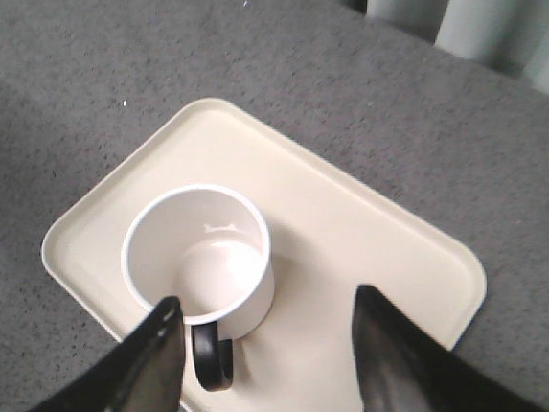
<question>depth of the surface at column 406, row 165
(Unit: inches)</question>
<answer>16.3 inches</answer>
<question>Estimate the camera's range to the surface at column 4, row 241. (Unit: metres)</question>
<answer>0.411 metres</answer>
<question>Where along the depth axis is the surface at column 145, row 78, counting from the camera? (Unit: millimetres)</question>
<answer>489 millimetres</answer>
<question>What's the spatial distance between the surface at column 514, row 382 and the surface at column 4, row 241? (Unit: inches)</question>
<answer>16.4 inches</answer>
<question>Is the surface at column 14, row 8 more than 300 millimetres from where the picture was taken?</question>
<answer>yes</answer>
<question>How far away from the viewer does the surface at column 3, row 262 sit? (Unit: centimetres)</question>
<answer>40.1 centimetres</answer>
